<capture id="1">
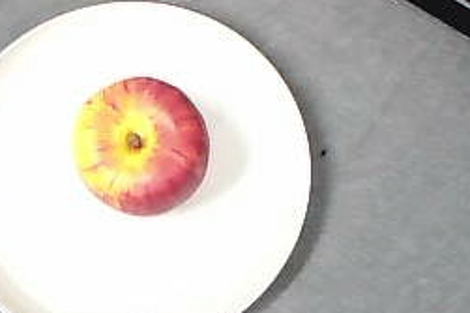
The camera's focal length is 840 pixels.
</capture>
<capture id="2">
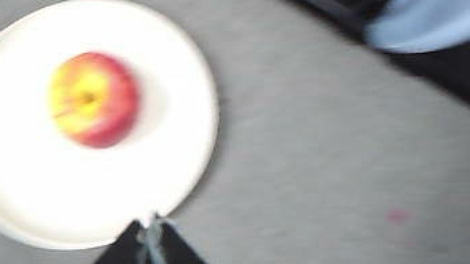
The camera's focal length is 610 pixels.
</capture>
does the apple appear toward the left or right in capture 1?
left

